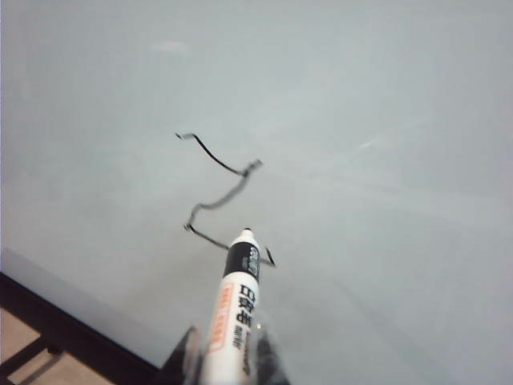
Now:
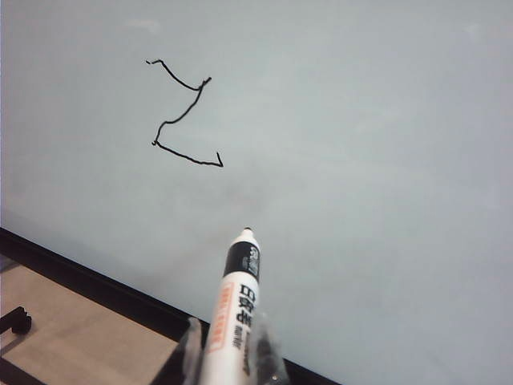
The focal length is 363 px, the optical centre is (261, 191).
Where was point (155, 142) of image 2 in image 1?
[188, 226]
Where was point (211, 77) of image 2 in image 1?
[260, 160]
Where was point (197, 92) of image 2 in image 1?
[241, 177]
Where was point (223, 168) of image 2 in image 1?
[274, 267]
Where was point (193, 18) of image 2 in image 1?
[237, 88]
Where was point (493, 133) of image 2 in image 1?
out of view
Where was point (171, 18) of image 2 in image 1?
[208, 86]
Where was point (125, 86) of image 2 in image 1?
[152, 159]
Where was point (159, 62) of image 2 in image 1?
[193, 136]
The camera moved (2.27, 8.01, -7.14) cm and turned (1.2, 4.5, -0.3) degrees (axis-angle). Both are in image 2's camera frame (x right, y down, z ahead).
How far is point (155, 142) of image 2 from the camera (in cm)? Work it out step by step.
In image 1: (188, 226)
Lens distortion: small
With the camera's turn undone = (188, 226) rotated by (-1.2, -4.5, 0.3) degrees = (157, 234)
Shift in y = 234 - 142 = 92 px
Pixels from centre = 234 - 191 = 43 px
Depth = (focal length * move down - pixels from centre * move ahead) / shift = (363 * 8.01 - 43 * (-7.14)) / 92 = (2907.63 - (-307.02)) / 92 = 3214.65 / 92 = 34.9 cm
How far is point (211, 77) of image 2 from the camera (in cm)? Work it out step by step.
In image 1: (260, 160)
Lens distortion: small
With the camera's turn undone = (260, 160) rotated by (-1.2, -4.5, 0.3) degrees = (232, 167)
Shift in y = 167 - 77 = 90 px
Pixels from centre = 167 - 191 = -24 px
Depth = (focal length * move down - pixels from centre * move ahead) / shift = (363 * 8.01 - (-24) * (-7.14)) / 90 = (2907.63 - 171.36) / 90 = 2736.27 / 90 = 30.4 cm
